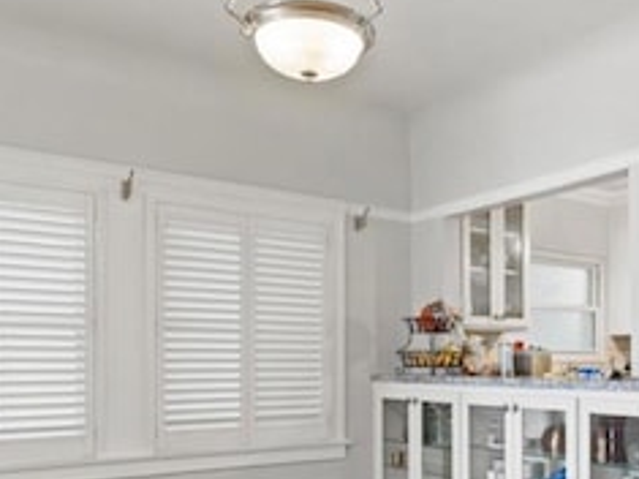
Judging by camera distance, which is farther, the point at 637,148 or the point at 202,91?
the point at 202,91

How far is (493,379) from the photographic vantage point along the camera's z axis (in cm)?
405

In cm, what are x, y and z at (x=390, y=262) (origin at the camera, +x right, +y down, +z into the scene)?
(49, 17, 519)

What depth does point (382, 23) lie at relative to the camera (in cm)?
395

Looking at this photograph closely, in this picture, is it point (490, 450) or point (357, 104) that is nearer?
point (490, 450)

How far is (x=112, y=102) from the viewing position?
14.5 feet

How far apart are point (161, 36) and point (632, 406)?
2.93 m

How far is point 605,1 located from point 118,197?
261 centimetres

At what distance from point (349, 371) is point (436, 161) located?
4.88 feet

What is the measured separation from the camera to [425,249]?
17.0ft

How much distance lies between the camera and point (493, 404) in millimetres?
3989

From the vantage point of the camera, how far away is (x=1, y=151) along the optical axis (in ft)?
13.4

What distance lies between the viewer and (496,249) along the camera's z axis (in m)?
5.18

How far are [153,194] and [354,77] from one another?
133cm

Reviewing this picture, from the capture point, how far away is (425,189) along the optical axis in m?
5.21

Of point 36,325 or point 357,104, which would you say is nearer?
point 36,325

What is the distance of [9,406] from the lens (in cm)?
390

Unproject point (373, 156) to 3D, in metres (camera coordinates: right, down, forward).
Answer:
(0.39, -0.52, 5.23)

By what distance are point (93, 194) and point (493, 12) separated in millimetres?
2205

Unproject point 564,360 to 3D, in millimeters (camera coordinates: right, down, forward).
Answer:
(2088, 1024, 6248)

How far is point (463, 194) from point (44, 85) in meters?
2.37
